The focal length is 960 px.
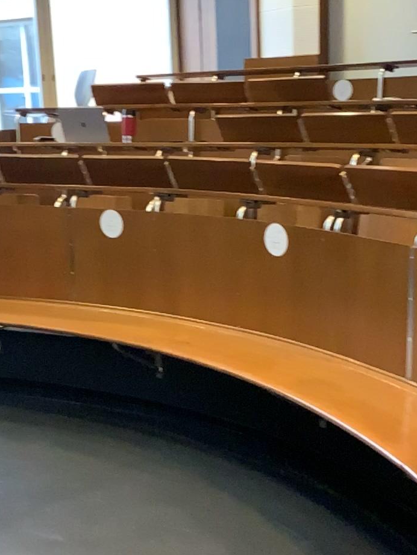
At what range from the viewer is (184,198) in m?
4.57

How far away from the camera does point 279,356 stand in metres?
3.82

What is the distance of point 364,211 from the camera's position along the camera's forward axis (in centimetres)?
373

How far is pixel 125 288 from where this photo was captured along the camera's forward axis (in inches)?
190

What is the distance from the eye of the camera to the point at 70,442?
14.4 ft

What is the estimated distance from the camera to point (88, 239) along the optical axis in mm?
4950

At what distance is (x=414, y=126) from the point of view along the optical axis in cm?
474
